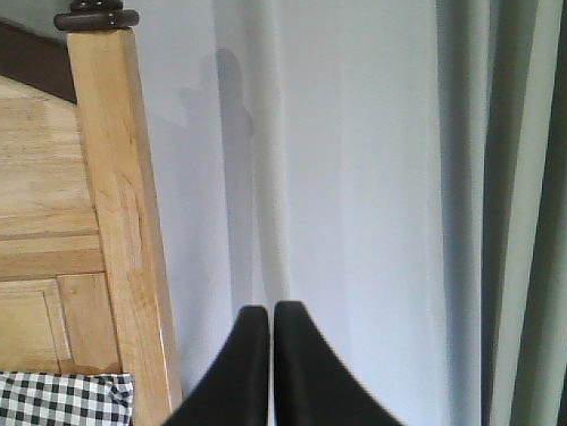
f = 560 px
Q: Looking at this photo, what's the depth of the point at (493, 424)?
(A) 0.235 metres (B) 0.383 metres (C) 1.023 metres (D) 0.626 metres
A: (C) 1.023 metres
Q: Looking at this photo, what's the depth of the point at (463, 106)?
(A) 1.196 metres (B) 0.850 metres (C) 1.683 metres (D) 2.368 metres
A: (B) 0.850 metres
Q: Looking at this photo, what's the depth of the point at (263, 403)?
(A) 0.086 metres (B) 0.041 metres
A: (A) 0.086 metres
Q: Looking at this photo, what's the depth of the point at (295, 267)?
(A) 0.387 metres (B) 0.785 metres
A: (B) 0.785 metres
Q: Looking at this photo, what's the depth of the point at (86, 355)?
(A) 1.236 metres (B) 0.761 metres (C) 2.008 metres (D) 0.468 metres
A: (B) 0.761 metres
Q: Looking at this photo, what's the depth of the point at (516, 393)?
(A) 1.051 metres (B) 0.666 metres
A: (A) 1.051 metres
